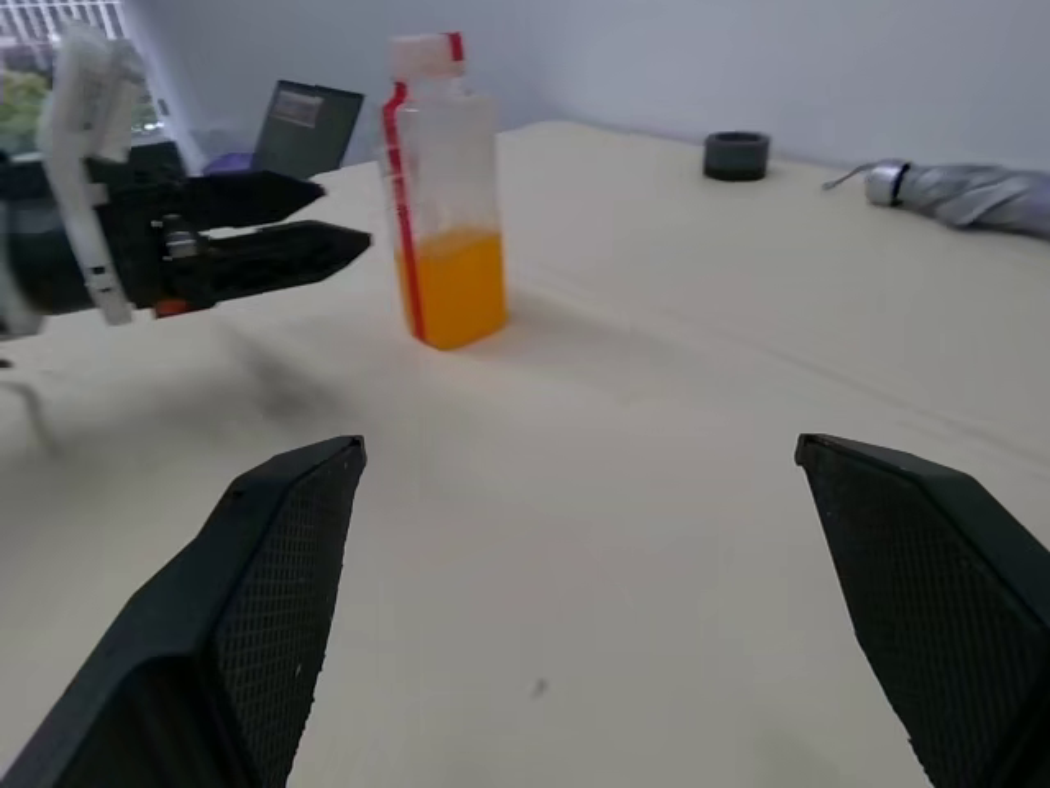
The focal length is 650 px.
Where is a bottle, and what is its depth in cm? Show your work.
Position in the image: (448, 183)
Edge pixels: (432, 35), (451, 348)
Size in the image = √((451 − 432)² + (348 − 35)²) = 314 px
Real size ≈ 16.5 cm
Distance = focal length × real size / size in the image = 650 × 16.5 / 314 = 34.2 cm
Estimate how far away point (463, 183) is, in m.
0.357
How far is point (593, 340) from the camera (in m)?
0.378
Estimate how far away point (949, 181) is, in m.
0.498
